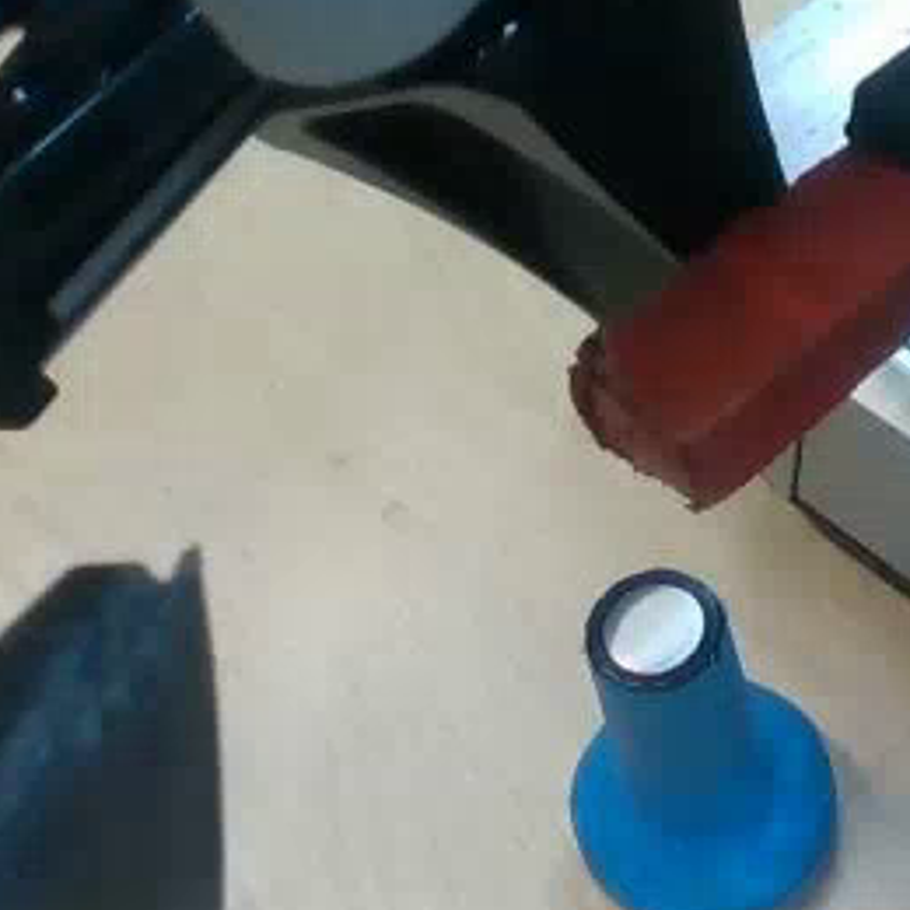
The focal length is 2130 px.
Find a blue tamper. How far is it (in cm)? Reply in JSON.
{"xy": [701, 782], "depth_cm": 37.6}
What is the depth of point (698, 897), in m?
0.389
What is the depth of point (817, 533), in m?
0.456
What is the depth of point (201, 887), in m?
0.111
